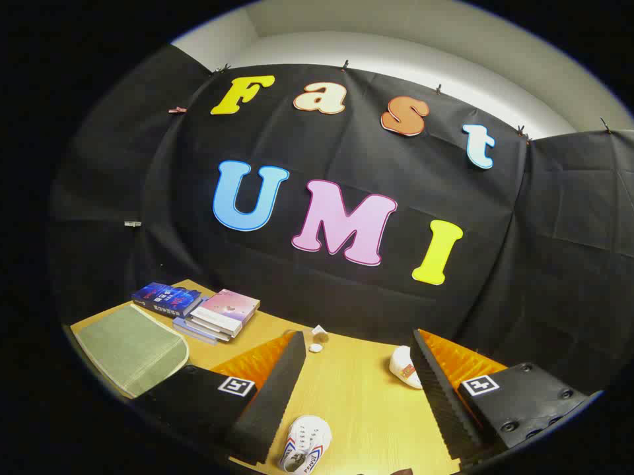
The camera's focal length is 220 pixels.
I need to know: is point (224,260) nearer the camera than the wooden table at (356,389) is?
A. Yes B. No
B

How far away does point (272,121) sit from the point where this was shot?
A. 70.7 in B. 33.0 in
B

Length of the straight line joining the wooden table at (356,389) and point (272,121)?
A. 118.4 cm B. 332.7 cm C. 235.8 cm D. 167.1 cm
A

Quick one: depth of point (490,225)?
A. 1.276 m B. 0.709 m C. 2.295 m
B

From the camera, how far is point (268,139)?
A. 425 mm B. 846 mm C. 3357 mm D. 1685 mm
B

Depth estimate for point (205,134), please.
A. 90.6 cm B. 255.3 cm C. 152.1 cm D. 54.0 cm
A

